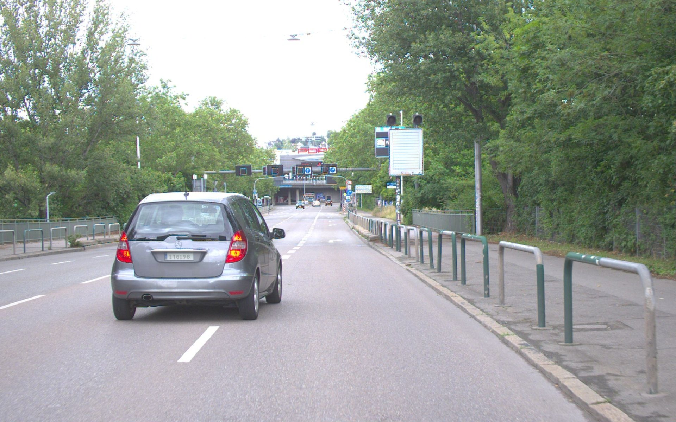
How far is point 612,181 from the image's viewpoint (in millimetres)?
31017

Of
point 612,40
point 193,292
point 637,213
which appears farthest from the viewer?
point 637,213

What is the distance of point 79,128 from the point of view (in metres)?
79.6

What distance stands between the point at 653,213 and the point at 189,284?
17478 millimetres

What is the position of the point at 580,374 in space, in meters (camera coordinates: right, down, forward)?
(2.00, 1.37, 9.88)

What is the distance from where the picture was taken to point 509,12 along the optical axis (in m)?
42.7

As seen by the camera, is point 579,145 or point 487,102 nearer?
point 579,145

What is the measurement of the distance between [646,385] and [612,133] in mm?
20300

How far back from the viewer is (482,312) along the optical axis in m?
15.6

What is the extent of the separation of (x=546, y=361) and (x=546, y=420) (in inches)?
100

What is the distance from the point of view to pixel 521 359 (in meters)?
11.2

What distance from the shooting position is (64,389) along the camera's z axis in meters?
9.46

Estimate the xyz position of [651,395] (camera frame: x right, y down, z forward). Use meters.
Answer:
(2.28, 1.35, 8.71)

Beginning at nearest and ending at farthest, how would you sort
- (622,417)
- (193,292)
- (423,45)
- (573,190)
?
(622,417), (193,292), (573,190), (423,45)

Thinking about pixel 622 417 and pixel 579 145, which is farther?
pixel 579 145

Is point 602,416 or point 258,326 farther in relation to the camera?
point 258,326

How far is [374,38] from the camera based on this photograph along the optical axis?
168 ft

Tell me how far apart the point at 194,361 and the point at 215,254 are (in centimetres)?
260

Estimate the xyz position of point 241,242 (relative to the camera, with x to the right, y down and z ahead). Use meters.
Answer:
(-1.07, 0.41, 13.70)

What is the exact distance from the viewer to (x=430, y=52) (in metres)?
45.9

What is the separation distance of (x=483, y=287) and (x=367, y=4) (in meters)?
35.2

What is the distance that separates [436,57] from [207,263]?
38.5m

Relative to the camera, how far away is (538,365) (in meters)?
10.8
